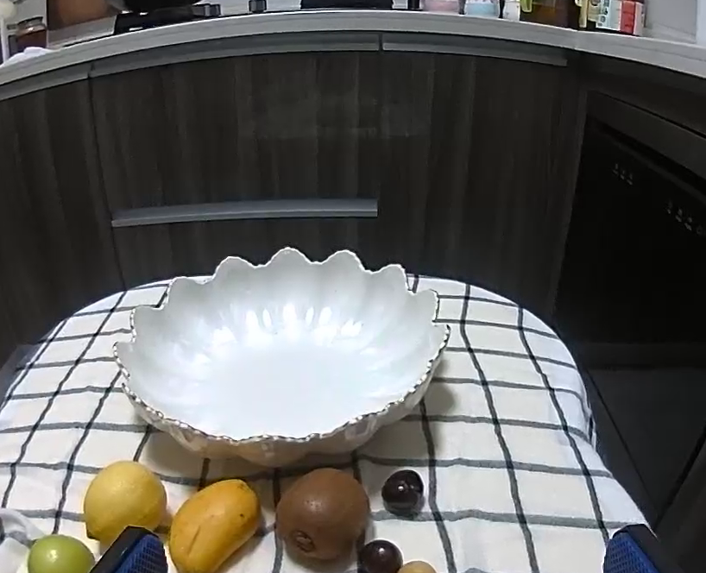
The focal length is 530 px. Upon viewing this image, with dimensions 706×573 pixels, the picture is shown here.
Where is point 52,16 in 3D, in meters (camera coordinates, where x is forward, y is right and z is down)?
(1.341, -0.948, -0.896)

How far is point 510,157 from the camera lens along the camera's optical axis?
102.6 cm

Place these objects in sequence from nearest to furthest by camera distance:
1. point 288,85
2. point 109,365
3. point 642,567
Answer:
point 642,567, point 109,365, point 288,85

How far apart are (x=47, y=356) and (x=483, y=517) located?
0.488 meters

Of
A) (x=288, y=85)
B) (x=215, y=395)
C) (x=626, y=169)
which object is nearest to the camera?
(x=215, y=395)

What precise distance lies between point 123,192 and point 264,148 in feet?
1.080

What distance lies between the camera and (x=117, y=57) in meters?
0.940

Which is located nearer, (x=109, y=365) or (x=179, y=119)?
(x=109, y=365)

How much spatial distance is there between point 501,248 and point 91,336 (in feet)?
2.774

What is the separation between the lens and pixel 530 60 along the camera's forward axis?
0.930 meters

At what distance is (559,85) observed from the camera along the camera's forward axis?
94.7 cm

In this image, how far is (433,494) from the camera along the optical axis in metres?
0.362

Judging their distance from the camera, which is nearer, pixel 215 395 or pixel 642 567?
pixel 642 567

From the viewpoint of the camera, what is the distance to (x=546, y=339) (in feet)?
1.779

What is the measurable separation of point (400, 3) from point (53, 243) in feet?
3.579

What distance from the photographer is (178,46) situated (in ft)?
3.075

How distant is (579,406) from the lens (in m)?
0.446

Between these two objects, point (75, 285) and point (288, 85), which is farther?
point (75, 285)

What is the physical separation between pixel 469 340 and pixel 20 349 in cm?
126.1

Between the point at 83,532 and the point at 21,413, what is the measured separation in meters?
0.184

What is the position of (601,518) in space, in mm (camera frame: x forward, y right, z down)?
(330, 181, 164)

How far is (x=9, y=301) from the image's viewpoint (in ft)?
3.944

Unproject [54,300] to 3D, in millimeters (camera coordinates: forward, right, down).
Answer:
(1202, -755, 9)
